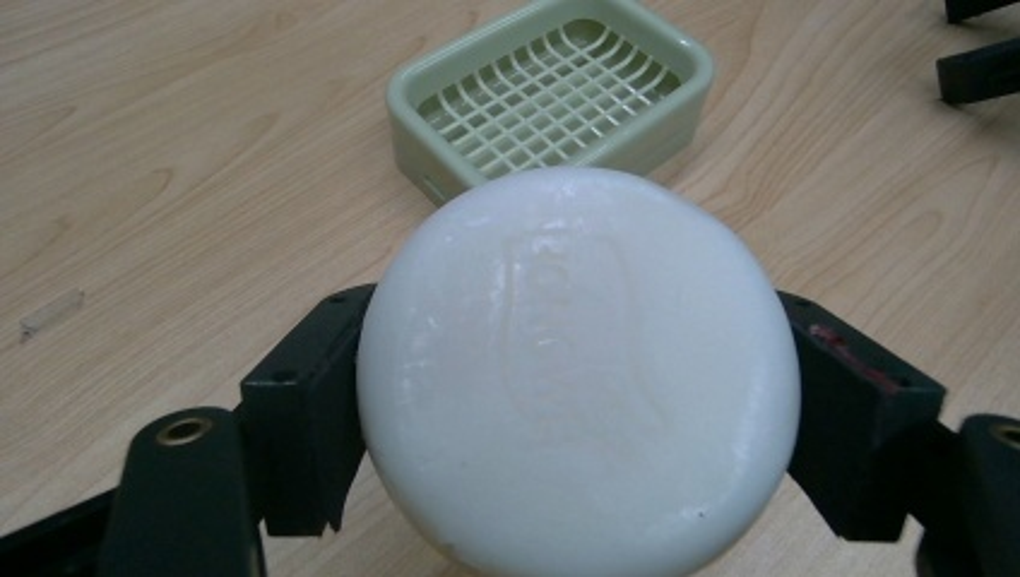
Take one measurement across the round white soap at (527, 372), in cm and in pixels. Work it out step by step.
Actual span ≈ 6.1 cm
Edges: (359, 372), (797, 372)
Span in the image = 797 - 359 = 438 px
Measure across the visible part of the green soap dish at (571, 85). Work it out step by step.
Actual span ≈ 12.9 cm
Edges: (389, 117), (710, 68)
Span in the image = sqrt((710 - 389)^2 + (117 - 68)^2) = 325 px
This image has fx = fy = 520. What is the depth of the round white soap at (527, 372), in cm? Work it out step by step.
Depth = focal length * actual span / span in the image = 520 * 6.1 / 438 = 7.2 cm
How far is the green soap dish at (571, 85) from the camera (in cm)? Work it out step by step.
Depth = focal length * actual span / span in the image = 520 * 12.9 / 325 = 20.6 cm
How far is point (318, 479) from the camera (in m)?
0.07
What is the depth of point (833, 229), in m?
0.21
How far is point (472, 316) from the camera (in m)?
0.07
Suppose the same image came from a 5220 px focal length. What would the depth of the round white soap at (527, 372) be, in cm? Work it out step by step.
Depth = focal length * actual span / span in the image = 5220 * 6.1 / 438 = 72.7 cm
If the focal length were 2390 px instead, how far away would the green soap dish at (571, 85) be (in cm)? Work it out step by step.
Depth = focal length * actual span / span in the image = 2390 * 12.9 / 325 = 94.9 cm
